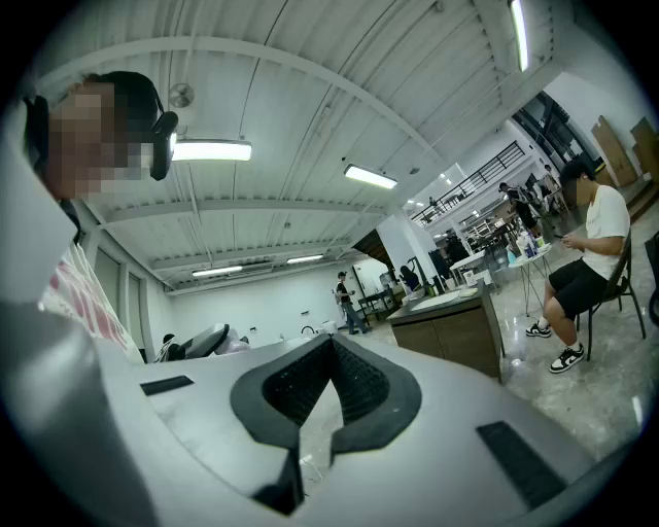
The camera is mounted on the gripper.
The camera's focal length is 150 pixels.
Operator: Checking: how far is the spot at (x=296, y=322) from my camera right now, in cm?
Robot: about 469.4 cm
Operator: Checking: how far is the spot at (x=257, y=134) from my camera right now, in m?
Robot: about 1.301 m
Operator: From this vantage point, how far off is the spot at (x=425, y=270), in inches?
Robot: about 130.3 in
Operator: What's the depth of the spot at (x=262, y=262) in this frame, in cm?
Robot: about 442.4 cm
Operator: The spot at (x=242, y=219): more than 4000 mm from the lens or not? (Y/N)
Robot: N
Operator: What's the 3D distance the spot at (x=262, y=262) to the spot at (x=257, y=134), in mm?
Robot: about 3698 mm
